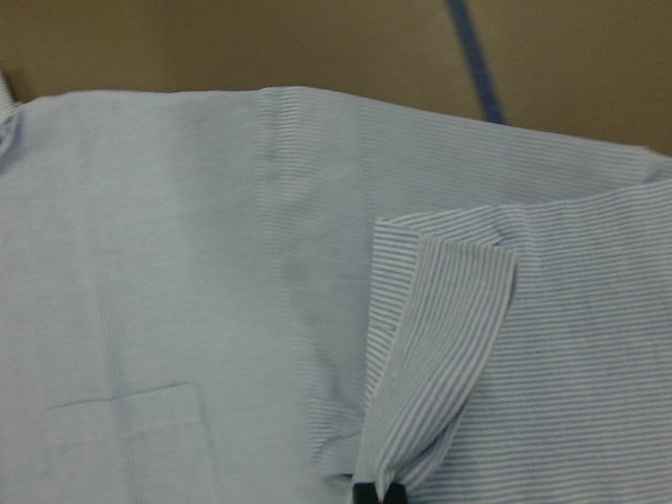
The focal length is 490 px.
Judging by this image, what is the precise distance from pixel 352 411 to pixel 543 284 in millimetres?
122

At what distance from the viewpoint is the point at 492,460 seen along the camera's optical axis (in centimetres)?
23.3

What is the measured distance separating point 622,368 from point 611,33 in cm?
17.1

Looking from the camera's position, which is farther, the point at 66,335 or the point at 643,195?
the point at 66,335

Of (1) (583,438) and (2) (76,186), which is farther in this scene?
(2) (76,186)

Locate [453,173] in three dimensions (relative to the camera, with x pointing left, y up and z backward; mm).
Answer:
(-63, 42, -266)

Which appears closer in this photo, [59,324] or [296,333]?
[296,333]

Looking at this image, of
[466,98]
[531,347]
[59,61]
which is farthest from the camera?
[59,61]

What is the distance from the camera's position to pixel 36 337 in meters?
0.315

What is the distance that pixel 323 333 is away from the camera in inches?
10.86

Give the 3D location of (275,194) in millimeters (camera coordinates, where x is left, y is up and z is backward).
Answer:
(37, 33, -289)

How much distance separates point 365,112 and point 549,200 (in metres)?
0.111

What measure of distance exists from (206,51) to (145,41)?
4.6 cm

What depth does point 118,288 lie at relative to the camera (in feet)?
1.014

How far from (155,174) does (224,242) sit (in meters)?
0.065

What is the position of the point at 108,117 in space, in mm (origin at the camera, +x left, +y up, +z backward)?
(151, 88, -320)

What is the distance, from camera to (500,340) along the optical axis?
0.249m

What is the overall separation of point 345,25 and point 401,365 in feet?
0.659

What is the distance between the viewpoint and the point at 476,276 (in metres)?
0.208

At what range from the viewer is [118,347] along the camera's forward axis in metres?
0.302

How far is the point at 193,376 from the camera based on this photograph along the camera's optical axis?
0.292 m

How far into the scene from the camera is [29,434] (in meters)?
0.306

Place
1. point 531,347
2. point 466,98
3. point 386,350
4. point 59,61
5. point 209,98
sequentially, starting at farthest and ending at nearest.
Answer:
point 59,61, point 209,98, point 466,98, point 531,347, point 386,350
